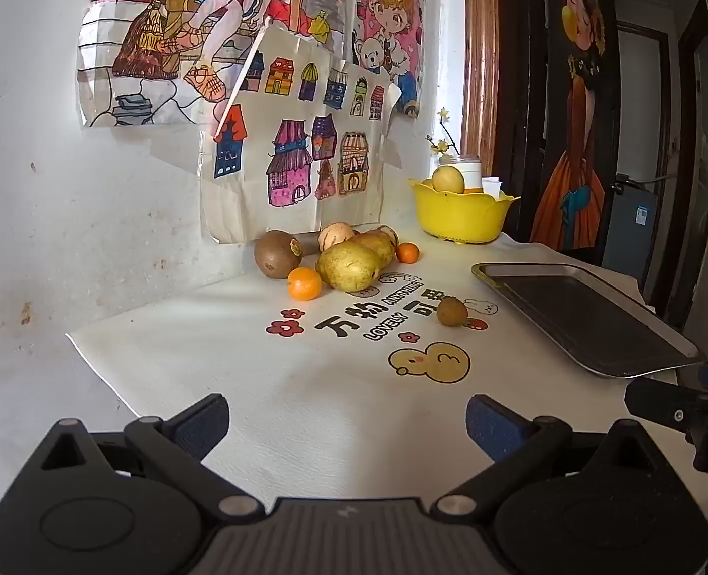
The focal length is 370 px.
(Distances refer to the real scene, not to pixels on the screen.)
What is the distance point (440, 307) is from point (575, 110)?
43.72 inches

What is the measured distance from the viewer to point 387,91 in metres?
0.58

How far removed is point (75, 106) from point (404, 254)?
44.5 cm

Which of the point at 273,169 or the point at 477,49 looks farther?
the point at 477,49

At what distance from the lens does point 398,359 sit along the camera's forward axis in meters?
0.28

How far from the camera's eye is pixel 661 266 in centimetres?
183.8

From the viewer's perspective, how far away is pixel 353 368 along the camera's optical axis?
26.7 cm

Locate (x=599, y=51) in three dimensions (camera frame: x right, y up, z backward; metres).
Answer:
(0.966, 0.945, -1.006)

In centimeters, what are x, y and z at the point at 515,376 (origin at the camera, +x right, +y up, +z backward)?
(12.7, -6.9, -26.7)

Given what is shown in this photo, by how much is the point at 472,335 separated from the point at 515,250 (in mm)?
415

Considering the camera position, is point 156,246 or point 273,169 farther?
point 273,169

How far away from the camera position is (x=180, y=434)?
0.09 m

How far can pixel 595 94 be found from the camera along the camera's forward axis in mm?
1040

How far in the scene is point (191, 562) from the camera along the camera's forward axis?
0.04m

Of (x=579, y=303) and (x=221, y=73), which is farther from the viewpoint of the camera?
(x=579, y=303)

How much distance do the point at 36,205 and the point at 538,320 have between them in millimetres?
474

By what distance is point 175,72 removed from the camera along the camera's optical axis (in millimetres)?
287
